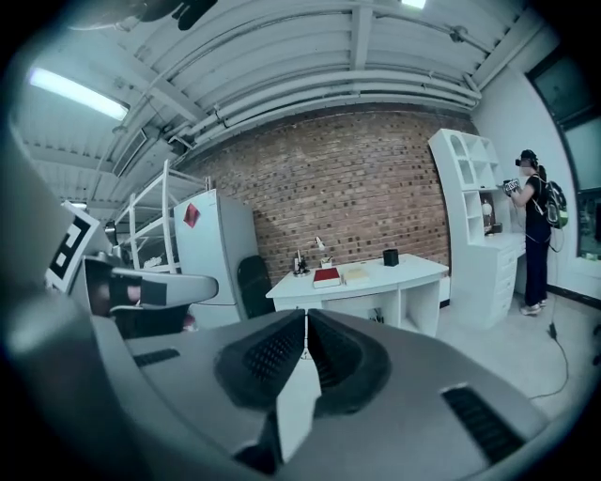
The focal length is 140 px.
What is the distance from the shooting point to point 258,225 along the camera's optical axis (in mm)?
1474

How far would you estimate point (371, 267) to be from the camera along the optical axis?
42.51 inches

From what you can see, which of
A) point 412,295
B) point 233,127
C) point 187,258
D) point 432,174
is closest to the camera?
point 187,258

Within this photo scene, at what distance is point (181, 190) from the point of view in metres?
1.28

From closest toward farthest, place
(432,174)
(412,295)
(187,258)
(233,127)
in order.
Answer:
(187,258), (412,295), (432,174), (233,127)

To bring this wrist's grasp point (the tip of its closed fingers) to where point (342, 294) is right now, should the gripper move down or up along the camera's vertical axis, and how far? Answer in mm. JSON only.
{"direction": "down", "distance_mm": 267}

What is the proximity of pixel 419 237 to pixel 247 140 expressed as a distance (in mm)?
2222

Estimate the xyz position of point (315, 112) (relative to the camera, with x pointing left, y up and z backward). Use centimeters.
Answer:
(-10.3, 147.5, -130.8)

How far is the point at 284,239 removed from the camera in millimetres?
1440

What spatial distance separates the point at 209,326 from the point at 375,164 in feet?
7.00

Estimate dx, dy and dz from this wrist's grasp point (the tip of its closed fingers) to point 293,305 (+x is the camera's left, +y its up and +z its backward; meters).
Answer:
(0.074, -0.371, -0.760)

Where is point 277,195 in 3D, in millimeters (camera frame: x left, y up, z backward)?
(297, 462, -1425)

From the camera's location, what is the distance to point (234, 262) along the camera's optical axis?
0.99 metres

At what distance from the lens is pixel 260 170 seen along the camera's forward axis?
143.8cm

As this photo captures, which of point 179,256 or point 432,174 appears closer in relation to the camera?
point 179,256

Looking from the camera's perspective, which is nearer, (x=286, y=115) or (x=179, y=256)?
(x=179, y=256)

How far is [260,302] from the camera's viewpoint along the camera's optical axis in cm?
115.4

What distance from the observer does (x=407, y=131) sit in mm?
1161

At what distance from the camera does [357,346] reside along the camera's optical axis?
54 millimetres

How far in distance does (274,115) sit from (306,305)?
1.97 m

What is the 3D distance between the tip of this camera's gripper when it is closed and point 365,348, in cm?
6.5

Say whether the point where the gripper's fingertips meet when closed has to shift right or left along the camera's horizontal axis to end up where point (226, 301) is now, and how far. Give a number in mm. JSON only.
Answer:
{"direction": "left", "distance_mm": 562}

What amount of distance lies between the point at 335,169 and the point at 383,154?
544 mm

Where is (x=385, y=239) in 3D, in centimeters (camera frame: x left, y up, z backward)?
(-77.9, 1.1, -128.9)

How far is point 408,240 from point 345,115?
1531 mm

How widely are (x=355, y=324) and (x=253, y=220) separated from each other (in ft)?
4.79

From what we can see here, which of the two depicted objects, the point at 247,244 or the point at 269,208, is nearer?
the point at 247,244
